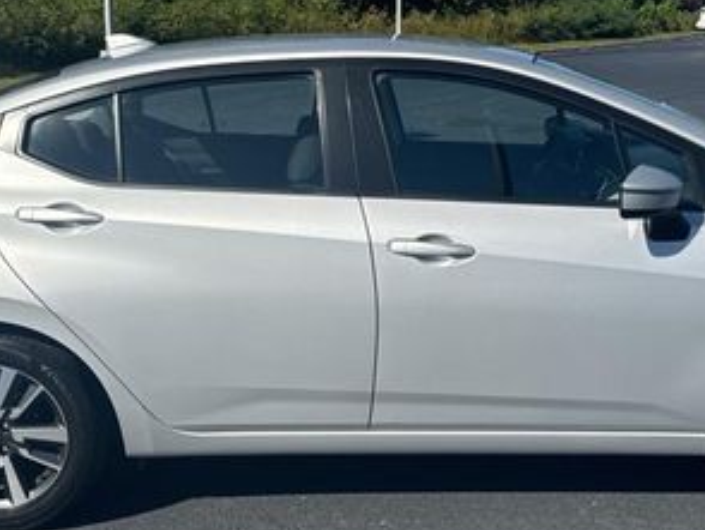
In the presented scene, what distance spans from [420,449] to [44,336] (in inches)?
50.4

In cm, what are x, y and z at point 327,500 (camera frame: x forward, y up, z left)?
(389, -83, 9)

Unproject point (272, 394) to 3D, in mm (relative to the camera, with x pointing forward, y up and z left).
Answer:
(3548, -419, 259)

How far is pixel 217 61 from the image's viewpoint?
364cm

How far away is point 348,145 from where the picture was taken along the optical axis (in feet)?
11.5

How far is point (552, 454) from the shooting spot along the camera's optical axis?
3625mm

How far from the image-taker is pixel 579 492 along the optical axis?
12.7ft

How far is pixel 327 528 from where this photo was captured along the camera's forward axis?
368cm

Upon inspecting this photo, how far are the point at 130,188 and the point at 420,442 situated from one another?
1.26m

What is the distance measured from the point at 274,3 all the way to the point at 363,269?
2811cm

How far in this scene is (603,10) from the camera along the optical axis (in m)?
47.6

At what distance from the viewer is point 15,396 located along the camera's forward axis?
3.60 m

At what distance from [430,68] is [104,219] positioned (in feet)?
3.85

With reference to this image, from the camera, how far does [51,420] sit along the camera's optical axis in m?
3.62

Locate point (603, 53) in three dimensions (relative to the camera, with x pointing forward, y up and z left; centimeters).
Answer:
(3615, 719, -854)

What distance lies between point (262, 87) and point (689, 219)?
58.0 inches

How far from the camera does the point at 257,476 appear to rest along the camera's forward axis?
4108 millimetres

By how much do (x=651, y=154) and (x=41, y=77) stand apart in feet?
7.11
